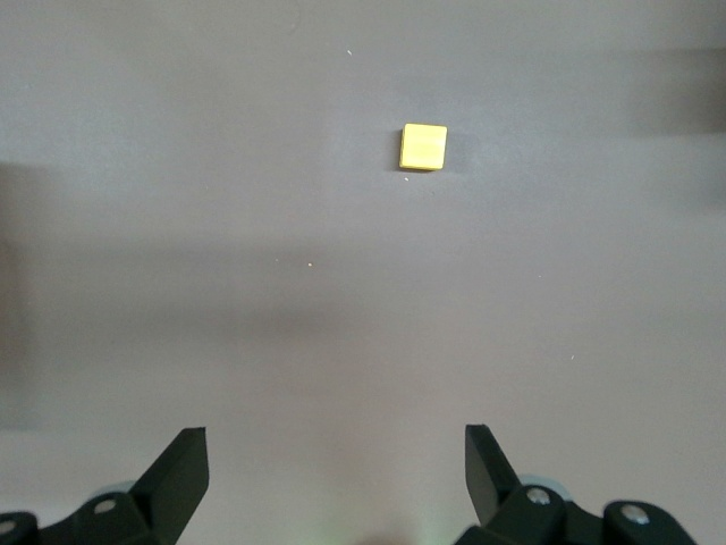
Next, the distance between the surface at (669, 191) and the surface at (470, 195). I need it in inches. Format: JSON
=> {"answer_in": 10.2}
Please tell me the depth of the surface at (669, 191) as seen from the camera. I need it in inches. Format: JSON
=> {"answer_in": 22.2}
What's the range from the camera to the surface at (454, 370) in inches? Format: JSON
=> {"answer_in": 24.3}
